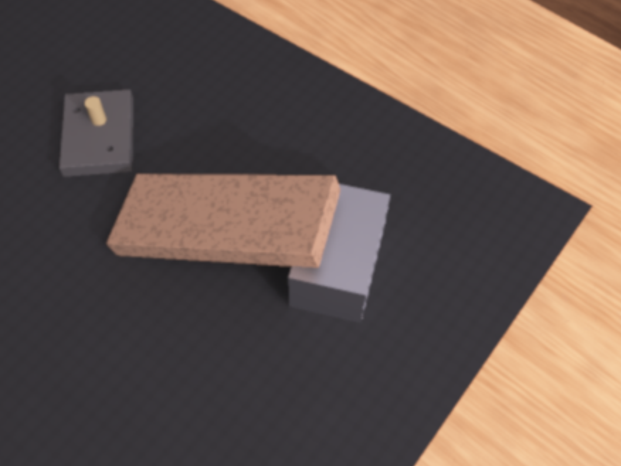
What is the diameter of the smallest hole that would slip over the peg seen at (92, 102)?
0.4 inches

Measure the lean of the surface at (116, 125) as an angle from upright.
90°

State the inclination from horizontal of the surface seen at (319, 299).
90°

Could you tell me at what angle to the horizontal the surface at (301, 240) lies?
18°

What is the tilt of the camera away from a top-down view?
32°

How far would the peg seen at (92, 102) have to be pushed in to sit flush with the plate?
0.8 inches

